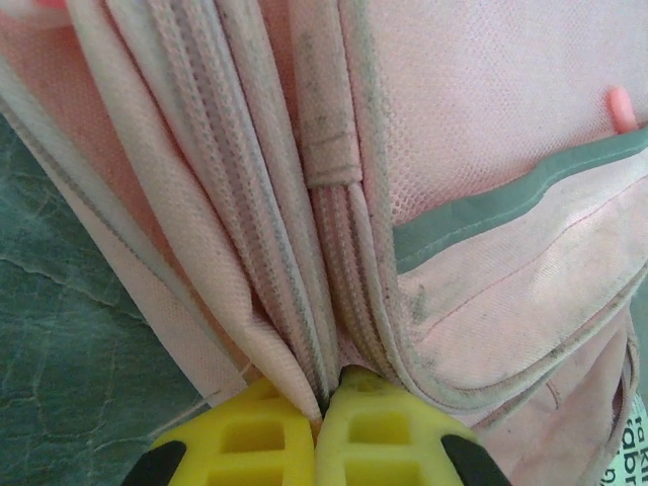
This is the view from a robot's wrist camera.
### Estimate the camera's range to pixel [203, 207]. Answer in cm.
It's about 7 cm away.

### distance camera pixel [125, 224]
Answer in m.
Pixel [125, 224] sits about 0.09 m away.

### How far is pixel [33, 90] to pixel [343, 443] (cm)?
Roughly 9 cm.

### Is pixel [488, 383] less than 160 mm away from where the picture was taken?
yes

